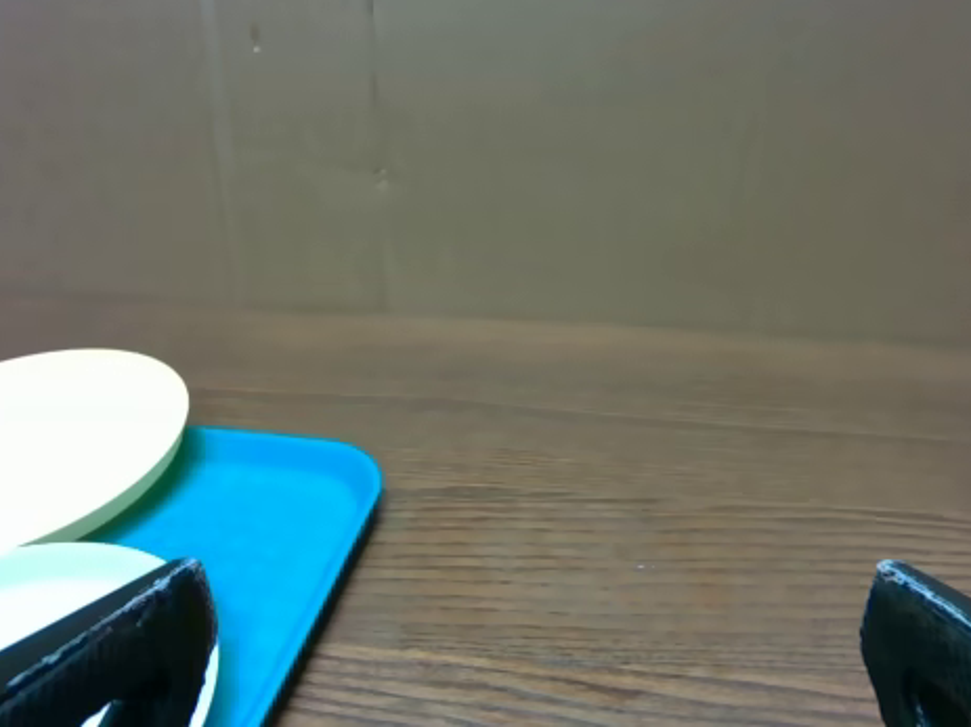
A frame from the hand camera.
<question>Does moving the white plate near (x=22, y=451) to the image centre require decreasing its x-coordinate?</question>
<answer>no</answer>
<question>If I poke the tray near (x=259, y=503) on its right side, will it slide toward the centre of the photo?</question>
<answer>no</answer>
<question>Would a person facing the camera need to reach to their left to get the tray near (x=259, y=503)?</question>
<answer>no</answer>
